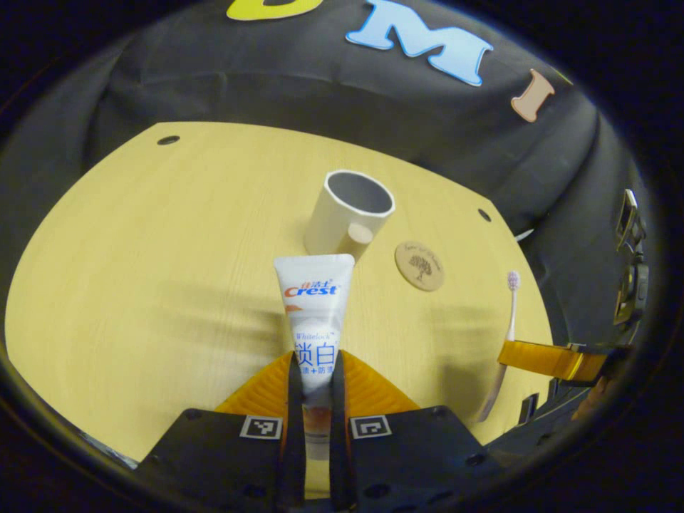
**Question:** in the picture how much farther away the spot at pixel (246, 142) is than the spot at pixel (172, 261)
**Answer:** 19.4 cm

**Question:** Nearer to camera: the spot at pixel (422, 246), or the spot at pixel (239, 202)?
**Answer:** the spot at pixel (239, 202)

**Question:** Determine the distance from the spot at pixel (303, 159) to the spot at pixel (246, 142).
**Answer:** 13.2 cm

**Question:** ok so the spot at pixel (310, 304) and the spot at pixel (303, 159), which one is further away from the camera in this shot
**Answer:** the spot at pixel (303, 159)

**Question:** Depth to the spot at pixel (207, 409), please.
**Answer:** 11.7 cm

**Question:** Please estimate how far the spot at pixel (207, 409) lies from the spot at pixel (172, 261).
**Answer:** 16.8 cm

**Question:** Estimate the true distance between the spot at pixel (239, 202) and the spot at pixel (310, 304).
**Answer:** 22.5 cm

